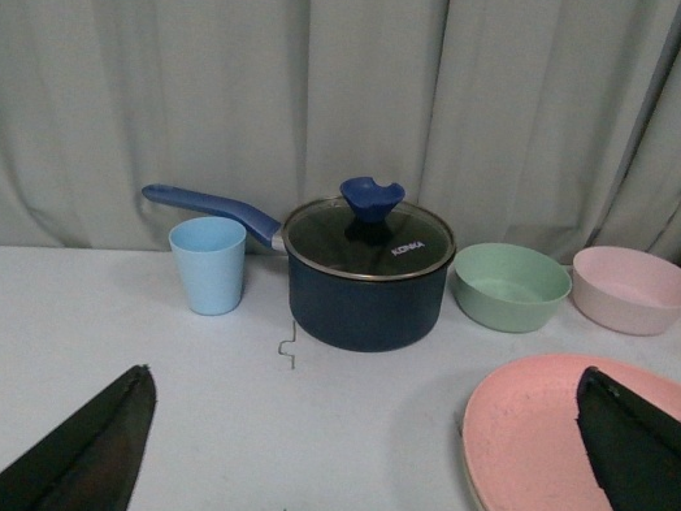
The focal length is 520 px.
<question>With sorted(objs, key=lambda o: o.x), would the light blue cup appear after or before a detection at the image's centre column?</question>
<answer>before</answer>
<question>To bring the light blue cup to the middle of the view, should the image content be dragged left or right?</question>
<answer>right</answer>
